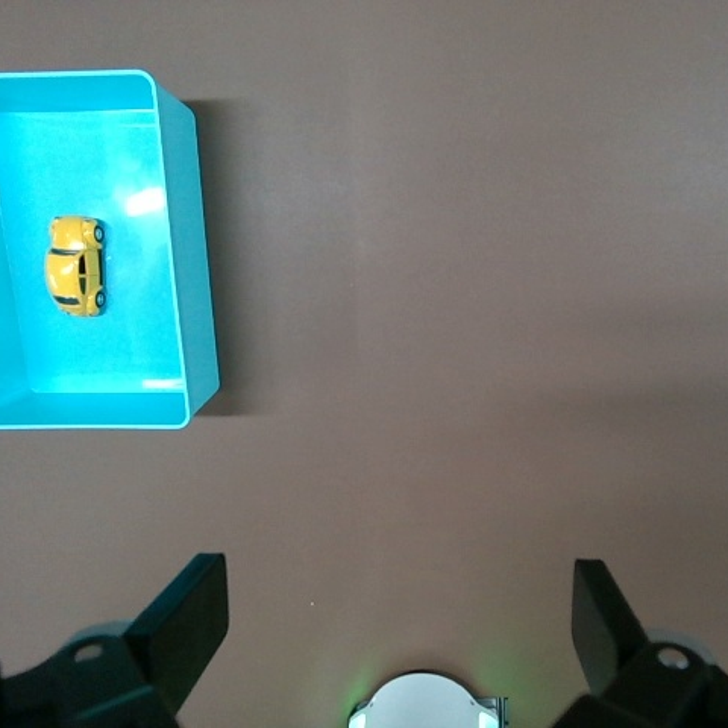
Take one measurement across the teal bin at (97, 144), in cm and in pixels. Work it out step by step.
Physical size ≈ 33.0 cm
Edge pixels: (80, 72), (83, 427)
Size in the image = sqrt((83 - 80)^2 + (427 - 72)^2) = 355 px
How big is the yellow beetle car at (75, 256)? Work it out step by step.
Physical size ≈ 10.3 cm
Edge pixels: (75, 216), (75, 314)
Size in the image = 314 - 216 = 98 px
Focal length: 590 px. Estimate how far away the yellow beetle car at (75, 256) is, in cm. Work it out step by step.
Depth = focal length * physical size / size in the image = 590 * 10.3 / 98 = 62.0 cm
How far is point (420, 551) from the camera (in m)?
0.71
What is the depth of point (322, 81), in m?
0.59
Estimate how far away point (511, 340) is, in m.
0.65
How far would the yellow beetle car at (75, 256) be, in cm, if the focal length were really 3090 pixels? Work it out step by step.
Depth = focal length * physical size / size in the image = 3090 * 10.3 / 98 = 324.8 cm
